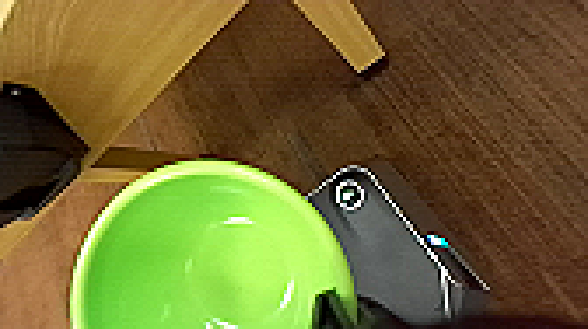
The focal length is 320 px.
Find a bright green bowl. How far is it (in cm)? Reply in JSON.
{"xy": [211, 253], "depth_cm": 16.3}
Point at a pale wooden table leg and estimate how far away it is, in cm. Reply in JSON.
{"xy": [334, 15], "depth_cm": 60.4}
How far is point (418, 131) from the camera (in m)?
0.812
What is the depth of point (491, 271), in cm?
72.8
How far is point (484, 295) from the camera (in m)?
0.538
